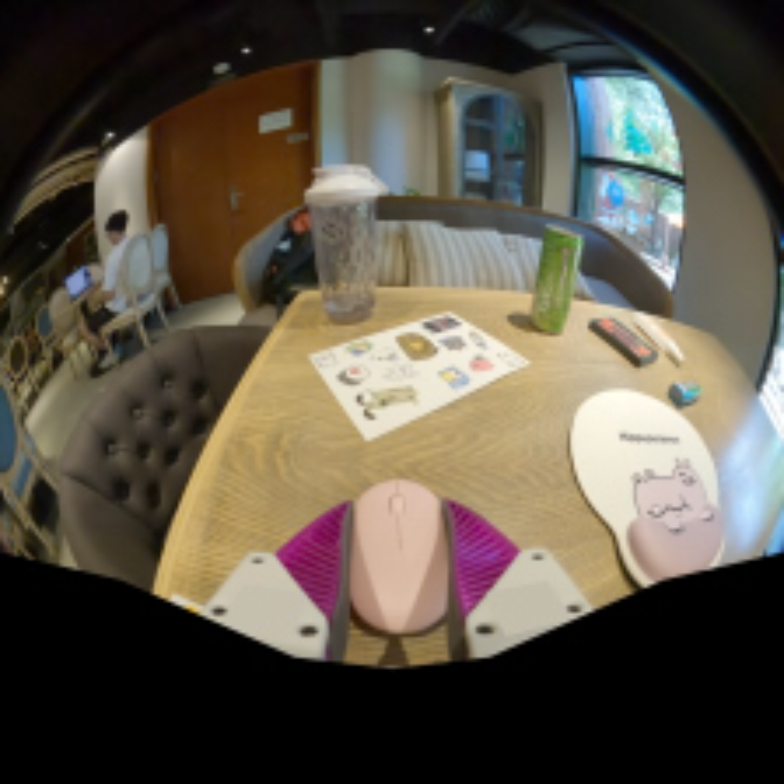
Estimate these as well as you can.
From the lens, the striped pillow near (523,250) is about 1.140 m away.
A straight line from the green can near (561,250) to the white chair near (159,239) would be 3.109 m long.
